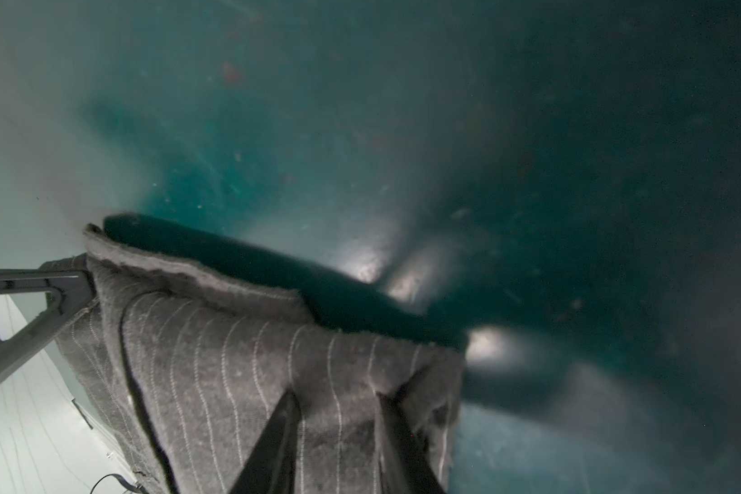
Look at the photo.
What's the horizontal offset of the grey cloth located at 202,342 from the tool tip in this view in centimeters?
4.6 centimeters to the left

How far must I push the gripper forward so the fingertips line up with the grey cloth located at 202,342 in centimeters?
2.3 centimeters

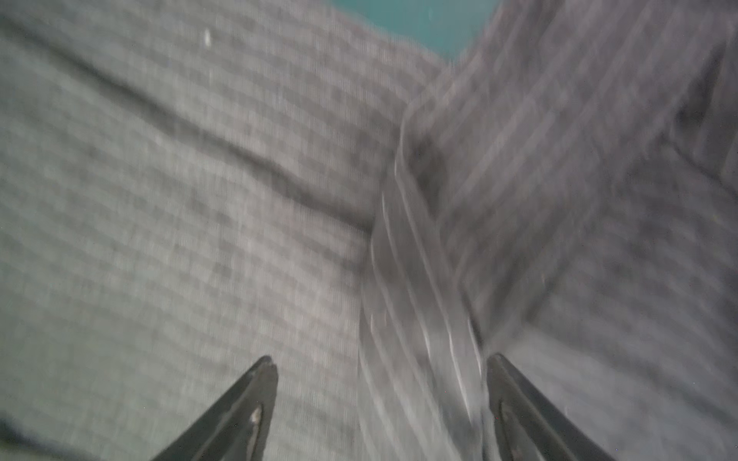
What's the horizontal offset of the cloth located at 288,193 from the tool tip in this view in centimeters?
4.6 centimeters to the left

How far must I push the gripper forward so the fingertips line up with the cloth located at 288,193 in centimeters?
7.2 centimeters

